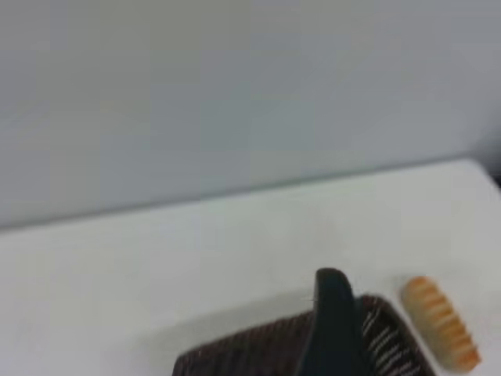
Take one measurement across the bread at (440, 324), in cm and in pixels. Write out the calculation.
Real span ≈ 5.7 cm
Opposite edges: (422, 336), (457, 314)
Span in pixels = sqrt((457 - 422)^2 + (336 - 314)^2) = 41 px
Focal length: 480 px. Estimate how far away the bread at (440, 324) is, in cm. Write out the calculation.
Depth = focal length * real span / span in pixels = 480 * 5.7 / 41 = 66.7 cm
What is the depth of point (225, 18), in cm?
49.7
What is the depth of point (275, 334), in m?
0.586
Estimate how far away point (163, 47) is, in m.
0.502
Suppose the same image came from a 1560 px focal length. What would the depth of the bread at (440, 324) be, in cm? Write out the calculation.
Depth = focal length * real span / span in pixels = 1560 * 5.7 / 41 = 216.9 cm
